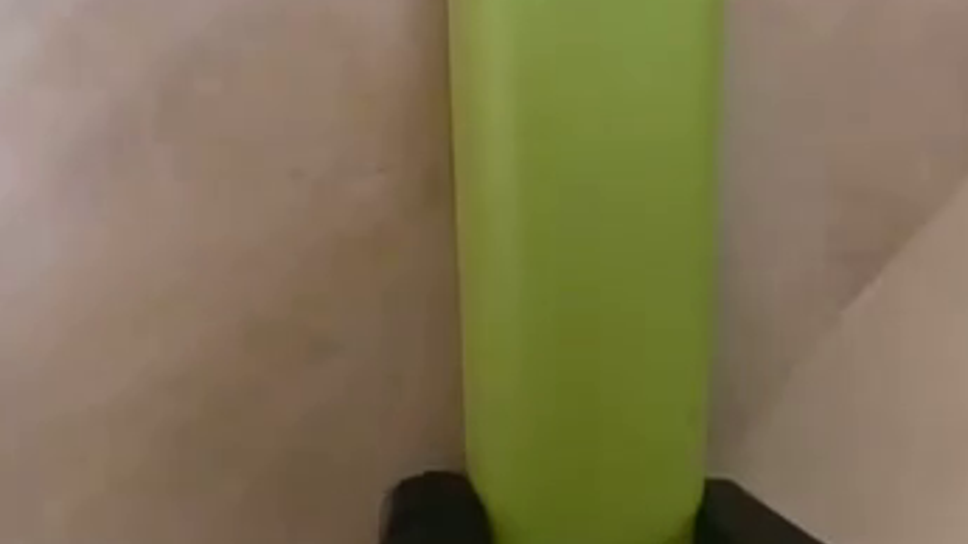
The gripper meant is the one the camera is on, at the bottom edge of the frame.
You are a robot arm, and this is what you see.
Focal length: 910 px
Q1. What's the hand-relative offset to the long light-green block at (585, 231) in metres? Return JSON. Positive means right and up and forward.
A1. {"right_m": 0.000, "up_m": 0.040, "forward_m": -0.014}

